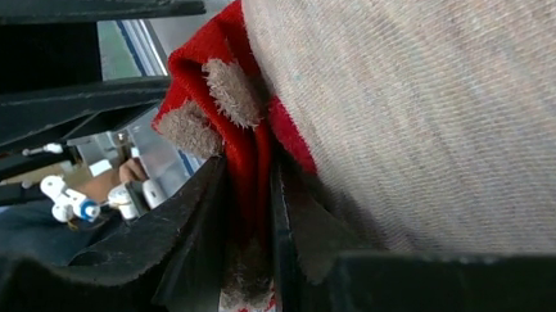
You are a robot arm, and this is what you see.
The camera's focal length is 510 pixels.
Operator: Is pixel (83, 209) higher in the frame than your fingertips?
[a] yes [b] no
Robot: [b]
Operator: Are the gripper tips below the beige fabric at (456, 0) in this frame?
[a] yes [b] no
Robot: [a]
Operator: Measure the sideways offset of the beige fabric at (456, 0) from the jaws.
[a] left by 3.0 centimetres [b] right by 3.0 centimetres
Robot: [b]
